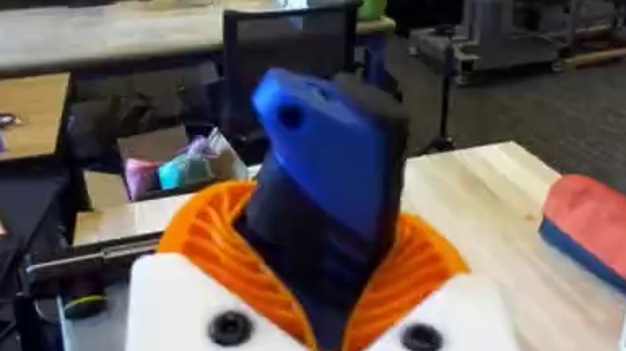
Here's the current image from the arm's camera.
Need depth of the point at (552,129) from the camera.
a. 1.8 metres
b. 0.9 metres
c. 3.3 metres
c.
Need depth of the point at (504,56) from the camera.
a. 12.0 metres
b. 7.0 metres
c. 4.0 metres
c.
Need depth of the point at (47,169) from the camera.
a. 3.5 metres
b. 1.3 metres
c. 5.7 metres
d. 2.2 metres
b.
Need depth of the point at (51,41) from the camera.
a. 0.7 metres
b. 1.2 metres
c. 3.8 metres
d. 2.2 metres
d.
